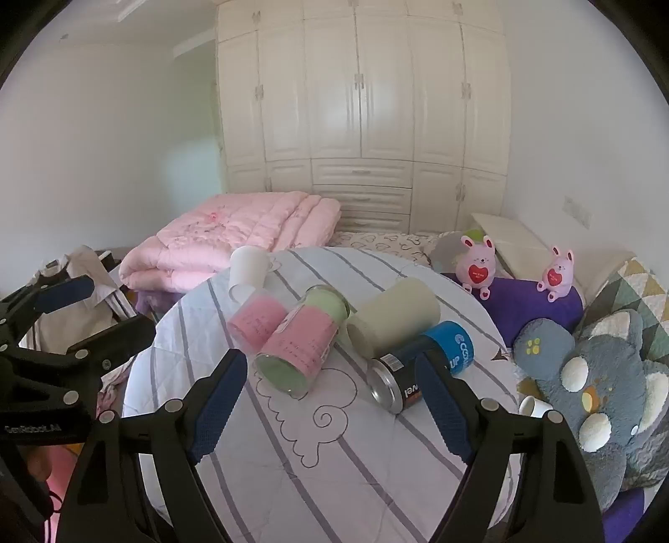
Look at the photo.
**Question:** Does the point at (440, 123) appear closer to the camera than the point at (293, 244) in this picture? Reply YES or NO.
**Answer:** NO.

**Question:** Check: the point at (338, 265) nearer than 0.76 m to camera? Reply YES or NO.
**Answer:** YES.

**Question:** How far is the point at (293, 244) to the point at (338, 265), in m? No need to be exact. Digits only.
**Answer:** 0.7

